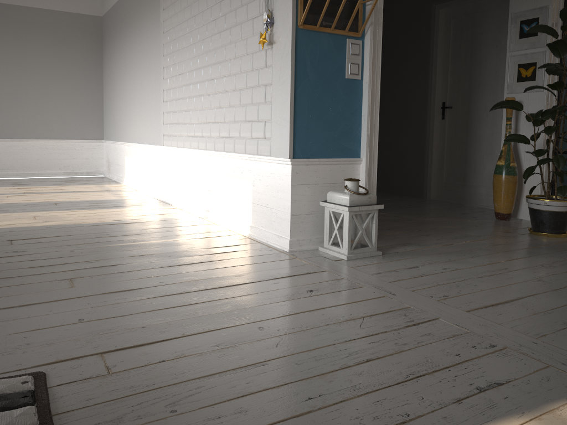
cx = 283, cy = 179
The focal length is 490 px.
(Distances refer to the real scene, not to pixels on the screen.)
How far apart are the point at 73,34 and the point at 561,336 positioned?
8.00m

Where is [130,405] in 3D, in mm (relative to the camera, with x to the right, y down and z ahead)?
(-418, 618, 1338)

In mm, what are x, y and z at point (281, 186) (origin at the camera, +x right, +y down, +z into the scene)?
(-16, 51, 3215)

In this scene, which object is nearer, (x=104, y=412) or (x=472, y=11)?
(x=104, y=412)

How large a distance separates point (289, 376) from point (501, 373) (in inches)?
26.6

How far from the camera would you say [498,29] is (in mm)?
5176

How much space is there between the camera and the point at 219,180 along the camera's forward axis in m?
4.08

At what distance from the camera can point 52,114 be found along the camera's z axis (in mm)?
7798

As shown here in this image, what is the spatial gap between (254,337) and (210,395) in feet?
1.37

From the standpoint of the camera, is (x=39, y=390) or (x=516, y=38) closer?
(x=39, y=390)

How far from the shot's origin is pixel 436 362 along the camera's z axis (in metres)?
1.63

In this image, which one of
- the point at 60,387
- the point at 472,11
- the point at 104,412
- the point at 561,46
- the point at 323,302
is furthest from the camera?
the point at 472,11

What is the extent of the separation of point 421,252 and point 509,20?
276cm

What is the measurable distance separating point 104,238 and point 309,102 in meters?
1.70

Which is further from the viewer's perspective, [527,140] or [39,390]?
[527,140]

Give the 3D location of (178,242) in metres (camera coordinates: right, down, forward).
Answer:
(-0.72, 0.43, 3.33)

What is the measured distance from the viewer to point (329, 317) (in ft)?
6.59

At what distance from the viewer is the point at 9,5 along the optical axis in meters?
7.37

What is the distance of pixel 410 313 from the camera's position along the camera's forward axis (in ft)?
6.82

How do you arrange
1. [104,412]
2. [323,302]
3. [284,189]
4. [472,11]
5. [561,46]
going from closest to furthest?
[104,412]
[323,302]
[284,189]
[561,46]
[472,11]

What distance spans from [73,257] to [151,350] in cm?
145

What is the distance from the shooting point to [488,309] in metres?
2.15

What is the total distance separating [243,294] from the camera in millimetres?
2293
